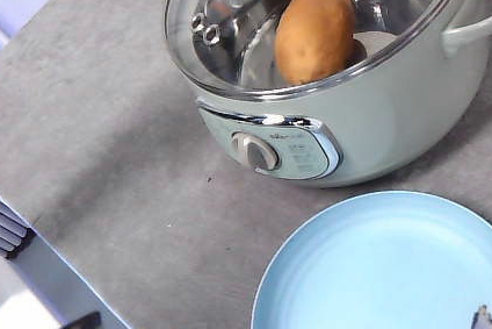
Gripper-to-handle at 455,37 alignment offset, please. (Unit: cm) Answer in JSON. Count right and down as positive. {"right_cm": 10.7, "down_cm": -6.2}
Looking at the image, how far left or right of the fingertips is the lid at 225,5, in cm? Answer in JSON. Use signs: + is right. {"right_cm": -5.6}
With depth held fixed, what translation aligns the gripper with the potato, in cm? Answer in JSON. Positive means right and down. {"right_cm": 2.1, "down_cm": -6.9}
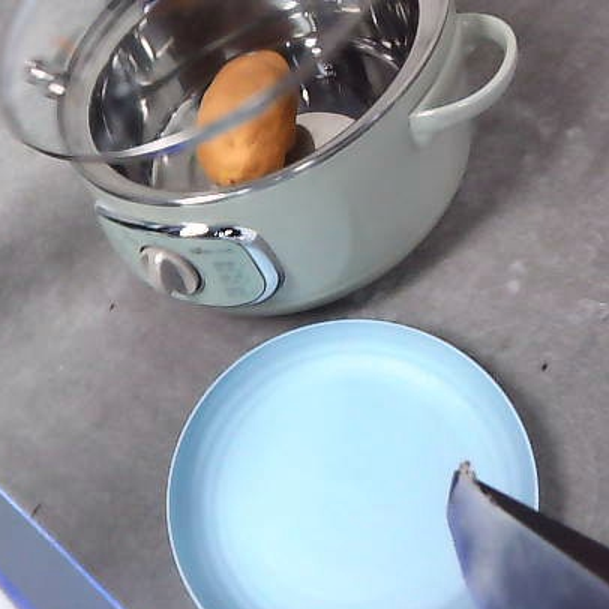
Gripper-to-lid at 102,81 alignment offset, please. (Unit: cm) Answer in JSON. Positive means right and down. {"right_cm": -7.4, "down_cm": -8.0}
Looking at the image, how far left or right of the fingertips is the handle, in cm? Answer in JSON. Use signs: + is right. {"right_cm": 13.6}
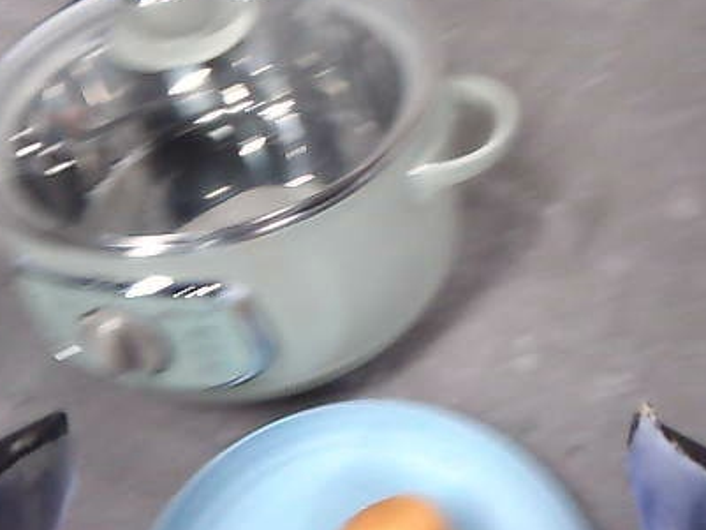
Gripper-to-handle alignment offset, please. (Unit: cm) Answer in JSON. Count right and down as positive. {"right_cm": 6.2, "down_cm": -1.8}
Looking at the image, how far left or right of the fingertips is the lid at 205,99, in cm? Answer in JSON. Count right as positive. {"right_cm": -9.1}
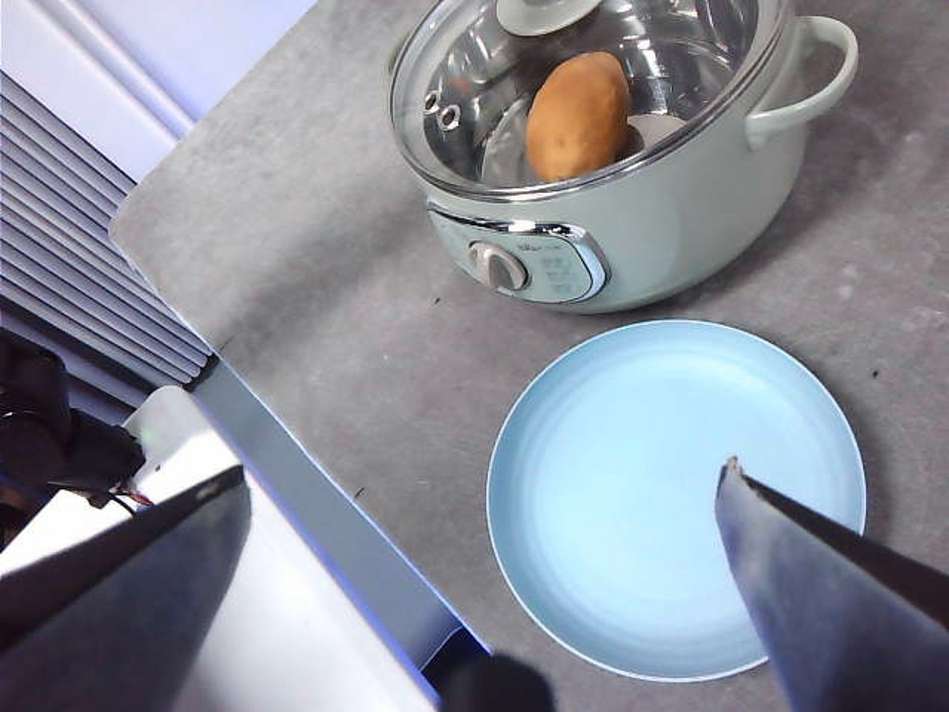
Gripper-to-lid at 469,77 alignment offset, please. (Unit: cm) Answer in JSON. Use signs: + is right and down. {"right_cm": -1.1, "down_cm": -8.3}
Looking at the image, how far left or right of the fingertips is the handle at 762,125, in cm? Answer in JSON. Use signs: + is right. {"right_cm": 13.8}
